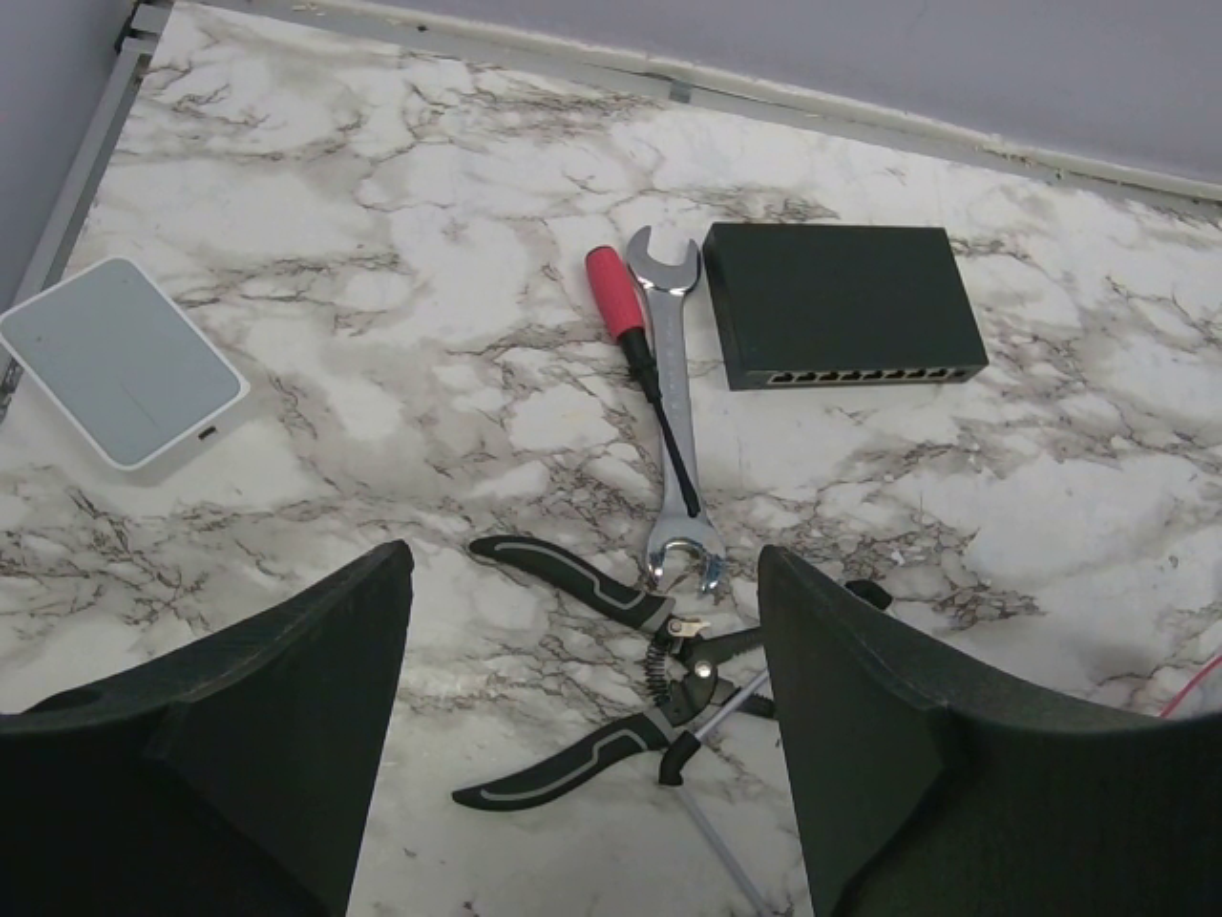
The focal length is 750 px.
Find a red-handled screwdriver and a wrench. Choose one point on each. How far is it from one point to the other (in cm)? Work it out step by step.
Red-handled screwdriver: at (617, 300), depth ≈ 42.2 cm
Wrench: at (663, 281), depth ≈ 44.3 cm
Difference across the image ≈ 3.1 cm
Depth difference = 44.3 − 42.2 = 2.1 cm
Straight-line distance = √(difference across the image² + depth difference²) = √(3.1² + 2.1²) = 3.7 cm
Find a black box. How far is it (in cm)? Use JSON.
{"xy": [816, 304], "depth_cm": 43.6}
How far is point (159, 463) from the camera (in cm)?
34.8
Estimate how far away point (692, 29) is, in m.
0.51
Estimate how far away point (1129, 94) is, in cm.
53.5
